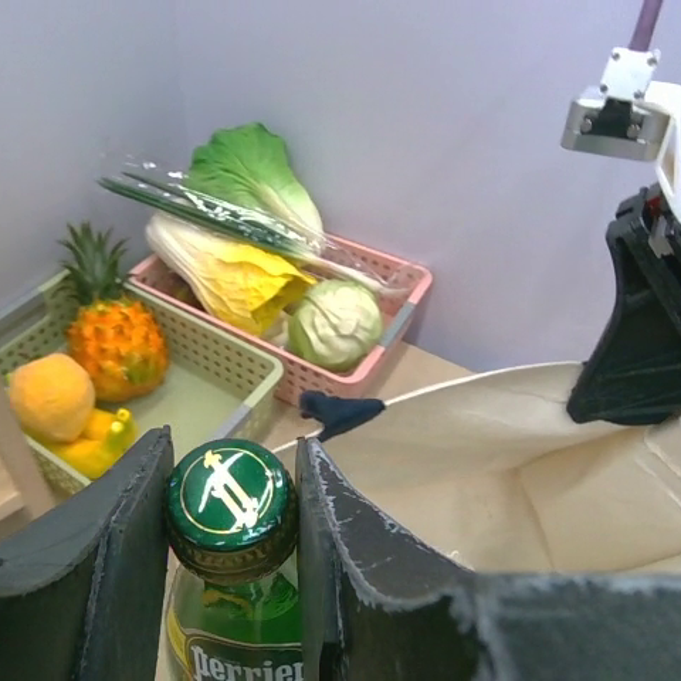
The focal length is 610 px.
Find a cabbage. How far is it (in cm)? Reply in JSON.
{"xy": [336, 325], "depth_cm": 57.4}
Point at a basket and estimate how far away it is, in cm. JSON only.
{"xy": [152, 277], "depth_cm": 71.8}
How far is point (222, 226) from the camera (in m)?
0.65
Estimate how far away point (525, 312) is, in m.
0.67
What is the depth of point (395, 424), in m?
0.34
